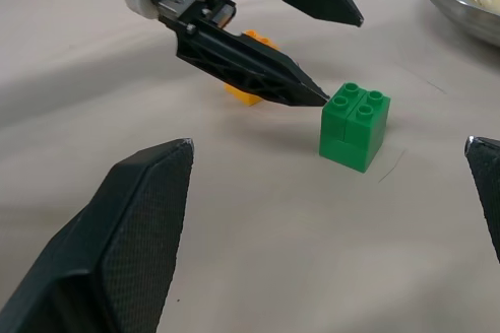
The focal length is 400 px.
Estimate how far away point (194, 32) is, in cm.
19.6
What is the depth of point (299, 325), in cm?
16.6
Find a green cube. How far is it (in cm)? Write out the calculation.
Location: (354, 116)
Opposite edges: (340, 162), (364, 90)
Size in pixels = √((364 − 340)² + (162 − 90)²) = 76 px
Actual size ≈ 4.5 cm
Depth = focal length × actual size ÷ size in pixels = 400 × 4.5 ÷ 76 = 23.7 cm
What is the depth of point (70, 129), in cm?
25.9
